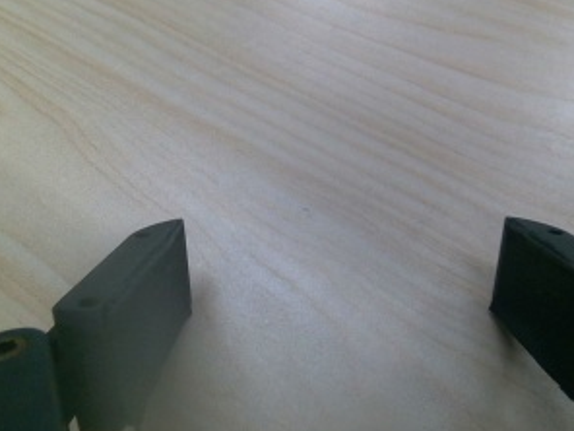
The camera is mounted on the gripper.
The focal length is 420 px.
The table seen at (332,113) lies at roughly 13cm from the camera.
The camera's distance to the spot at (204,408) comes out to 9cm.
From the lens, the spot at (268,288) is about 11cm away.
